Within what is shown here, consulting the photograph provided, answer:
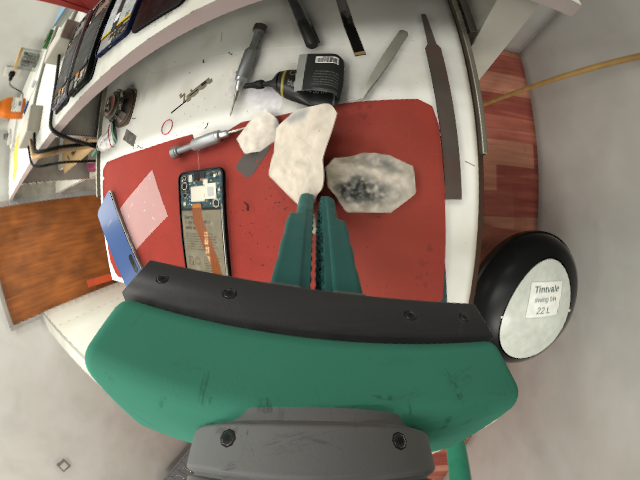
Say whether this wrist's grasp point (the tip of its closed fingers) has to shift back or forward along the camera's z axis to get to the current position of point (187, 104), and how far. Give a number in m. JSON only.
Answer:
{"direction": "forward", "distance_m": 0.038}

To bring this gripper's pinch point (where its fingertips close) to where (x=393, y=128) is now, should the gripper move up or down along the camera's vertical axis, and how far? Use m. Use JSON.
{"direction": "up", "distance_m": 0.071}

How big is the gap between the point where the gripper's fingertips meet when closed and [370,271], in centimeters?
7.7

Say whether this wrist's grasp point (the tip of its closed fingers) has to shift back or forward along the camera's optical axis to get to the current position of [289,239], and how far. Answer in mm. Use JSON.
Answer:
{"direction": "back", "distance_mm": 79}

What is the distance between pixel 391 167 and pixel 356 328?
0.541 ft

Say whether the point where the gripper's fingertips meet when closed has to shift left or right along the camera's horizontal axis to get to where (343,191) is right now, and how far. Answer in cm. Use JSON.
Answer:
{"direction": "right", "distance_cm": 2.4}

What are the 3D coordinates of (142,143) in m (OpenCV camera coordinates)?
(-0.256, -0.139, 0.274)

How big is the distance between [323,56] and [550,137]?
89.9 centimetres

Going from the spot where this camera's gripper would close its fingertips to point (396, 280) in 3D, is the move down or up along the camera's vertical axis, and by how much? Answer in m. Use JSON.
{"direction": "down", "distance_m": 0.064}

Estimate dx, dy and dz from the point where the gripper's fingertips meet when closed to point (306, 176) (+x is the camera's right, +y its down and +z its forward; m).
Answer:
(-0.007, -0.026, -0.005)

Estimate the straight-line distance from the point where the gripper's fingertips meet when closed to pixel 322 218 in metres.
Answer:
0.048

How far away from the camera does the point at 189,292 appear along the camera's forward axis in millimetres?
67

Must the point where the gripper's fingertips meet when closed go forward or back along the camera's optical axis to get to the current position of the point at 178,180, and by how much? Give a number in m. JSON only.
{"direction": "forward", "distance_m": 0.050}

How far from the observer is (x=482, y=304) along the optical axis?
0.407m

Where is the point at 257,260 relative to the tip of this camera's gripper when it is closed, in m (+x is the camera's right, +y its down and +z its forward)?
(-0.061, 0.048, 0.046)

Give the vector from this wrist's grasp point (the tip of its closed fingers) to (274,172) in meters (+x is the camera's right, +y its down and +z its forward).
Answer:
(-0.039, -0.037, 0.018)

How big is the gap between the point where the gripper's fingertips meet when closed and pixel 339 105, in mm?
99

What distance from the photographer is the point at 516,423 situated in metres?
0.570

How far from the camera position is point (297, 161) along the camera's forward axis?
7.94 inches

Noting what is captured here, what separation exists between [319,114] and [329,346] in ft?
0.554
